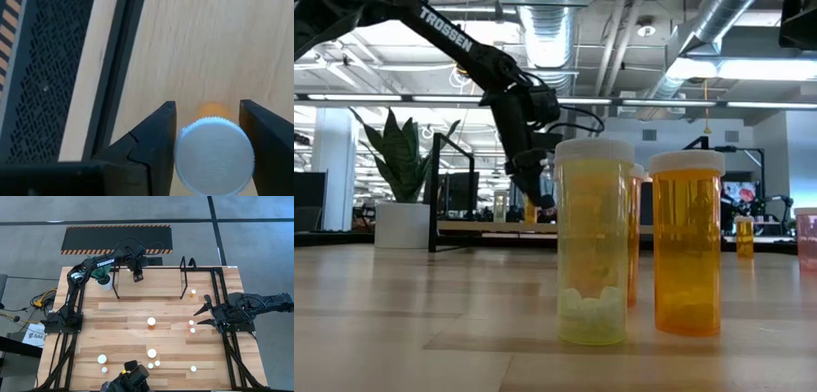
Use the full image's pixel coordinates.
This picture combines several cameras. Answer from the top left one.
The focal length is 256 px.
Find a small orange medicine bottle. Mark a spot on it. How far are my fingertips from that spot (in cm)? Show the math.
Where the fingertips would meet: at (207, 112), depth ≈ 11.0 cm
Small orange medicine bottle: at (215, 157), depth ≈ 7.7 cm
Ahead = object depth - fingertip depth = 7.7 - 11.0 = -3.3 cm
Right of the fingertips ≈ -0.1 cm
Down from the fingertips ≈ 0.8 cm
Total distance = sqrt(ahead^2 + right^2 + down^2) = sqrt((-3.3)^2 + (-0.1)^2 + 0.8^2) = 3.4 cm
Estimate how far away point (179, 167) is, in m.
0.078
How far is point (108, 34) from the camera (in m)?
0.182
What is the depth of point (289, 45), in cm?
13.7
